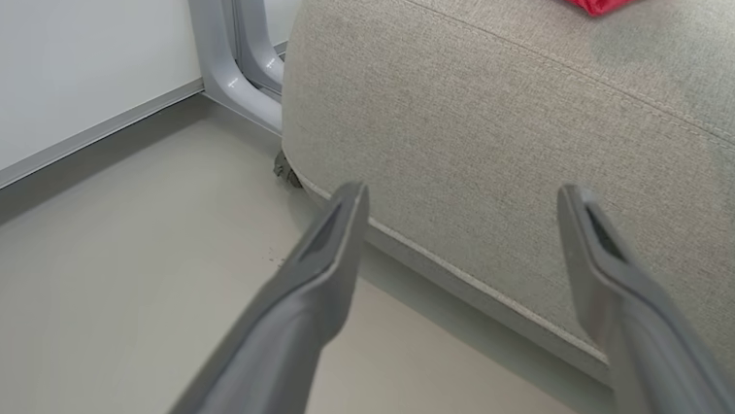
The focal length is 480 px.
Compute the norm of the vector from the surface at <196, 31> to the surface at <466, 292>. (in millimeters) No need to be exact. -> About 484 mm, straight-line.
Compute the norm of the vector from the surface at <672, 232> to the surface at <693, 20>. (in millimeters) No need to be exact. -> About 171 mm, straight-line.
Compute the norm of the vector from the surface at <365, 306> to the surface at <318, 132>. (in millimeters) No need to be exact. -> About 208 mm, straight-line.
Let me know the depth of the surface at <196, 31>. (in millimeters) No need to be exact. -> Estimated at 650 mm.
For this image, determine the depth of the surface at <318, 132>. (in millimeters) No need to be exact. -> 456 mm from the camera.
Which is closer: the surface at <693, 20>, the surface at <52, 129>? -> The surface at <693, 20>, I think.
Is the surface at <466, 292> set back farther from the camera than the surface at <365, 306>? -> No.
